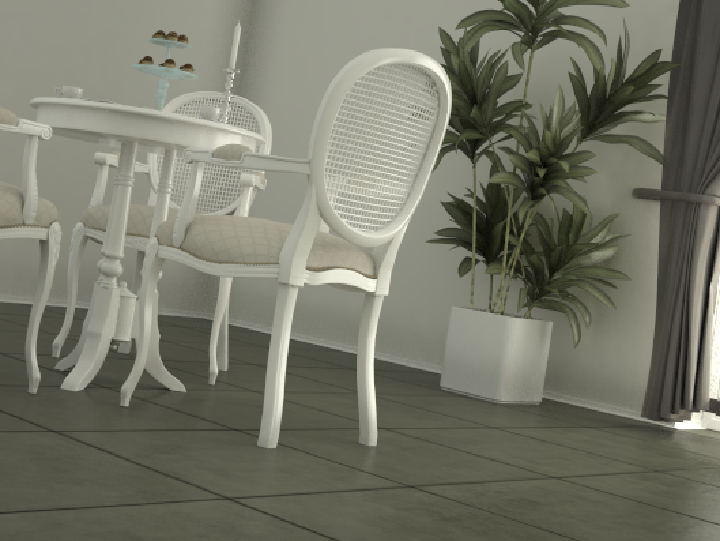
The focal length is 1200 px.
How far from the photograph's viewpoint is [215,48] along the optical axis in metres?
6.87

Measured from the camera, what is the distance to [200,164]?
3.24 meters

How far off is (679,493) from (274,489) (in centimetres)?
134

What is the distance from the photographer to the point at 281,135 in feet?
22.2

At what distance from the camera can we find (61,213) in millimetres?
6239

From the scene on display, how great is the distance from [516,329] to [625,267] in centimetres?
65

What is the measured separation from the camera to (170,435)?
302 centimetres

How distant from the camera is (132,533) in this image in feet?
6.68

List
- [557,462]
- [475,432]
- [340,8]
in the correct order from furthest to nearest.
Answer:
[340,8]
[475,432]
[557,462]

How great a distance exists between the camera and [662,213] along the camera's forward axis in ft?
16.4

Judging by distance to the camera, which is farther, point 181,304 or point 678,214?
point 181,304

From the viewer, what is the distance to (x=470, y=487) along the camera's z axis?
2.97 meters

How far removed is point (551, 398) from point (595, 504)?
97.1 inches

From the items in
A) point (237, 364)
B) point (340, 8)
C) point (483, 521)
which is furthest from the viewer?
point (340, 8)

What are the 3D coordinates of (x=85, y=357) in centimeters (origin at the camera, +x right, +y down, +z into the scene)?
(-82, 26, 358)

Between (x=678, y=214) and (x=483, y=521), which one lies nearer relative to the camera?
(x=483, y=521)

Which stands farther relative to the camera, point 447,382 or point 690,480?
point 447,382

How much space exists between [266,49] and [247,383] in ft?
10.2

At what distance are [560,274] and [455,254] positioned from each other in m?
0.83

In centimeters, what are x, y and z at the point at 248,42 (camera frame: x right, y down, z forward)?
(-66, -134, 702)

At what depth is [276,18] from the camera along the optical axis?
6877 mm

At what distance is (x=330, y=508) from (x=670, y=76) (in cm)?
311

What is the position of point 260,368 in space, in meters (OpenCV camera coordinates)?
(-0.40, 0.39, 4.84)
